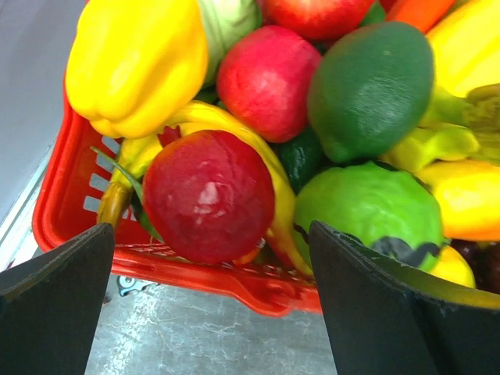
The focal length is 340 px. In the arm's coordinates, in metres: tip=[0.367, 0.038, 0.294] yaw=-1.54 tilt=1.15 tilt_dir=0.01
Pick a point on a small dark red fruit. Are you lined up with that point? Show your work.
Small dark red fruit: at (208, 195)
Where the gripper would land, going straight down: (209, 235)
Gap right in the picture ≈ 0.000 m
Gap up in the picture ≈ 0.018 m
Picture right, in the arm's axes = (cos(yaw), sin(yaw)) = (cos(-1.54), sin(-1.54)) = (0.031, -1.000)
Picture up, in the arm's axes = (-sin(yaw), cos(yaw)) = (1.000, 0.031)
Move = gap right × picture right + gap up × picture up = 0.000 × (0.031, -1.000) + 0.018 × (1.000, 0.031) = (0.018, 0.001) m
New position = tip + move = (0.367, 0.038) + (0.018, 0.001) = (0.385, 0.039) m
Length of the move = √(0.018² + 0.001²) = 0.018 m
Lined up (within 0.02 m)? 0.018 < 0.02, so yes
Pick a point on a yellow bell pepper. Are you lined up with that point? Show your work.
Yellow bell pepper: at (136, 62)
Where the gripper would land, going straight down: (209, 235)
Gap right in the picture ≈ -0.037 m
Gap up in the picture ≈ 0.088 m
Picture right, in the arm's axes = (cos(yaw), sin(yaw)) = (cos(-1.54), sin(-1.54)) = (0.031, -1.000)
Picture up, in the arm's axes = (-sin(yaw), cos(yaw)) = (1.000, 0.031)
Move = gap right × picture right + gap up × picture up = -0.037 × (0.031, -1.000) + 0.088 × (1.000, 0.031) = (0.087, 0.040) m
New position = tip + move = (0.367, 0.038) + (0.087, 0.040) = (0.454, 0.078) m
Length of the move = √(0.087² + 0.040²) = 0.096 m
Lined up (within 0.02 m)? 0.096 ≥ 0.02, so no
